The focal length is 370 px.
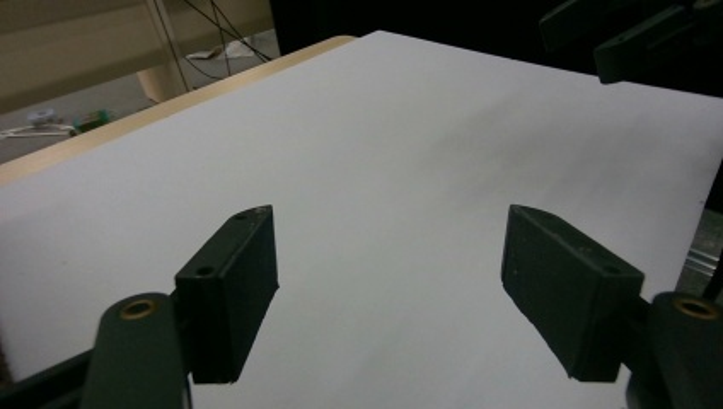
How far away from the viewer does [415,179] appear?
0.328 metres

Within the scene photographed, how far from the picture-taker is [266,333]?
0.223m

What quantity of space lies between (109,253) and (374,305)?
20.7cm

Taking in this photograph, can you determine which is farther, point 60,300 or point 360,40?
point 360,40

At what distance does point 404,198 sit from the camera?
12.16 inches

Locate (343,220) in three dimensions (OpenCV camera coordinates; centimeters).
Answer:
(-1.4, 1.3, 29.3)

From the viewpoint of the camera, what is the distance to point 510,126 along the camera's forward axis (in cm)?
38.7

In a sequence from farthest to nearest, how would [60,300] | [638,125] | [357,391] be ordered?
[638,125]
[60,300]
[357,391]

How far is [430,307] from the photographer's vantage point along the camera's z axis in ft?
0.756

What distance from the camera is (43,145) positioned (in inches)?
63.43

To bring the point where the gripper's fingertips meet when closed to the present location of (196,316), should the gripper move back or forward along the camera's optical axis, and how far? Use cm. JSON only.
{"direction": "back", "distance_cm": 4.4}

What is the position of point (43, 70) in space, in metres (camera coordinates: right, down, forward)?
(-1.077, -0.454, 1.243)

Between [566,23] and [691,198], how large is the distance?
176 mm

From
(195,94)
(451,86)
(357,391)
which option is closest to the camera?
(357,391)

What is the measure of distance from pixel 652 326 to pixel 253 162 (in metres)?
0.342

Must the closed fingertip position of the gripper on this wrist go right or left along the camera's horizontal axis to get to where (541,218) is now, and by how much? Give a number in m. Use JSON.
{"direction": "right", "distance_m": 0.034}

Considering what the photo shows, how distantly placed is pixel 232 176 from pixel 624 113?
0.413 metres

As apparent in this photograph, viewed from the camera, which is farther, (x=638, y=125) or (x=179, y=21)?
(x=179, y=21)

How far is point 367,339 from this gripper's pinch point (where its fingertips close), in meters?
0.126

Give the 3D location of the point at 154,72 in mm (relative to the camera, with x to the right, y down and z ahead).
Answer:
(-941, -601, 1667)

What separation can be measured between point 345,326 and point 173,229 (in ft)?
0.550

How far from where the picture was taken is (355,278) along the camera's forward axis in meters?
0.251

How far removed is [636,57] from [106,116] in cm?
199.1

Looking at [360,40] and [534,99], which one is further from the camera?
[360,40]

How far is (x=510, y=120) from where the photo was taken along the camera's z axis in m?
0.397

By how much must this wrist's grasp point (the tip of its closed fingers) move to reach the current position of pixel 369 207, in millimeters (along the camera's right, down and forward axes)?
(-3, -6, 190)

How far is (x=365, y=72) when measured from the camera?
512mm
